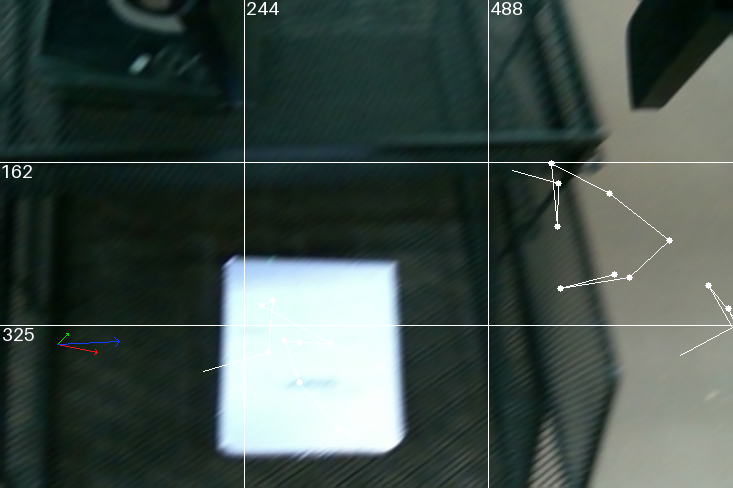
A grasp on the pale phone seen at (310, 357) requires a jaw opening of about 7.6 centimeters.
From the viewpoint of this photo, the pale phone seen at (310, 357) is 26.4 centimeters away.
